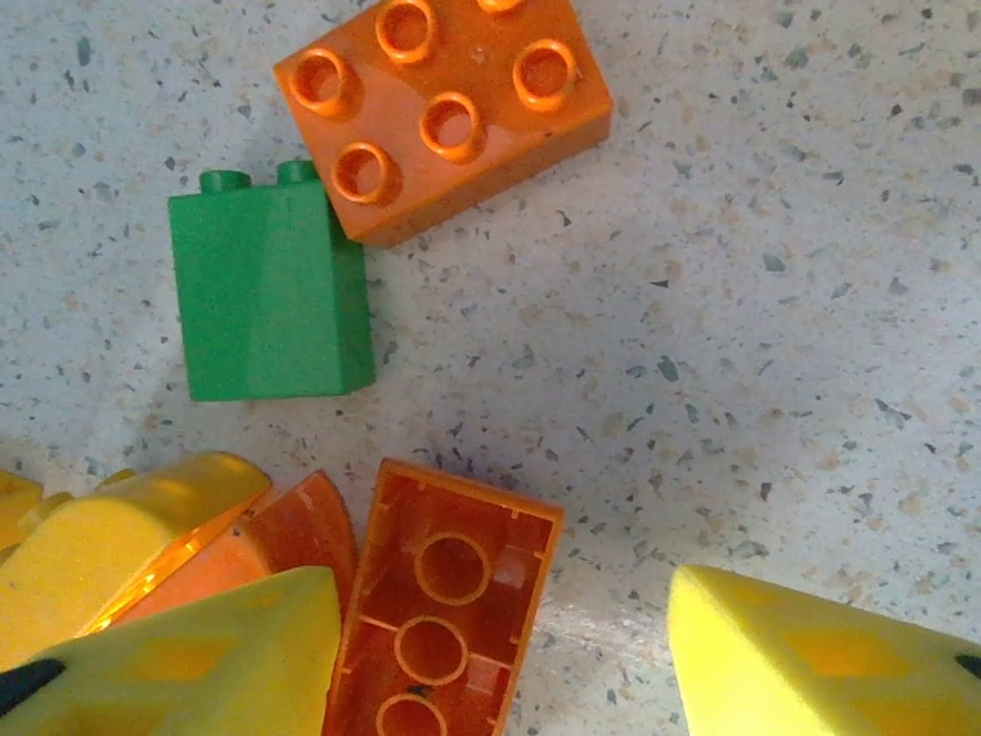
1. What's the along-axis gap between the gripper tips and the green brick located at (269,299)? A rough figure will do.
3 cm in the pointing direction.
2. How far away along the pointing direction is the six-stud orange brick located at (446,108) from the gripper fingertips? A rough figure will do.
I'd say 3 cm.
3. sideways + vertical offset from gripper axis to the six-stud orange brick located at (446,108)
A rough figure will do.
Go 1 cm to the left and 7 cm up.
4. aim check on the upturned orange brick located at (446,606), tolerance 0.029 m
Yep.
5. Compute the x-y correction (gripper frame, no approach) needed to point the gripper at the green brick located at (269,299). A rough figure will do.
In the tool frame, pointing the fingers straight at the green brick located at (269,299) calls for a shift of 4 cm to the left and 4 cm up.
